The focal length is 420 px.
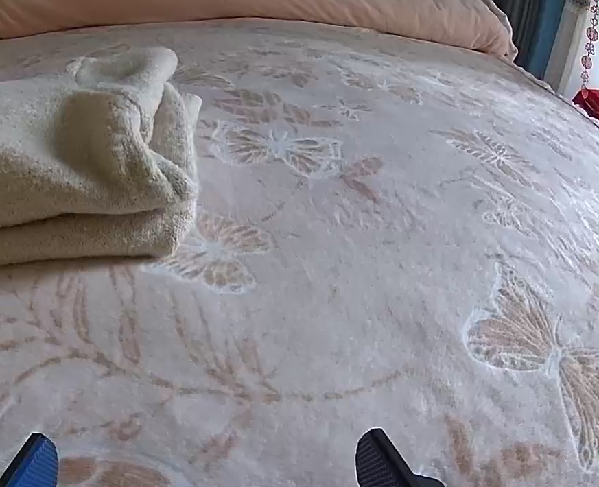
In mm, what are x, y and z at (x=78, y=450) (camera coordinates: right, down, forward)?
(-72, 68, 115)

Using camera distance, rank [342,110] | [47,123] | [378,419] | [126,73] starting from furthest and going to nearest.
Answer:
[342,110], [126,73], [47,123], [378,419]

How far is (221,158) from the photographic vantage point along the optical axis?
0.286 m

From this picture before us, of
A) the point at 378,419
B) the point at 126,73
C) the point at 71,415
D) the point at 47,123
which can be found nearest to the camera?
the point at 71,415

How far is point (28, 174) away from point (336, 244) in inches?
6.25

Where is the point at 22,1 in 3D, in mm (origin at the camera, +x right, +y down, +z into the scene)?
(-592, -624, 736)

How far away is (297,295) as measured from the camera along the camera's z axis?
0.192 metres

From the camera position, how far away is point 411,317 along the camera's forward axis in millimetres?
195

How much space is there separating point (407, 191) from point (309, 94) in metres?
0.195

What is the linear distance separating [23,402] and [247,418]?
0.084 m

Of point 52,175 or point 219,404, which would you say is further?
point 52,175

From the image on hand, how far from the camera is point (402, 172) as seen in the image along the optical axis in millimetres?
319

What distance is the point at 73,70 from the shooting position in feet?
0.861

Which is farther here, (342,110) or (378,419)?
(342,110)

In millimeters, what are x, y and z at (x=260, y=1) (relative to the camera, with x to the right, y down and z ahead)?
(-63, -606, 933)

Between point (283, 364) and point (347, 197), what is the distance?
139mm

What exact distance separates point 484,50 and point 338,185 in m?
1.339

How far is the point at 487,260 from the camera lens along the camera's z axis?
24.8cm

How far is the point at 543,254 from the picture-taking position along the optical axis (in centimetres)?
27.3

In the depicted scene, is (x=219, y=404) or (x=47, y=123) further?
(x=47, y=123)

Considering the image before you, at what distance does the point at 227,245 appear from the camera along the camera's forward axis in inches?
8.37

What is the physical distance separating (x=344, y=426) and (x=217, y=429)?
0.152ft

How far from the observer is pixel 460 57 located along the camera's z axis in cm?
103.4
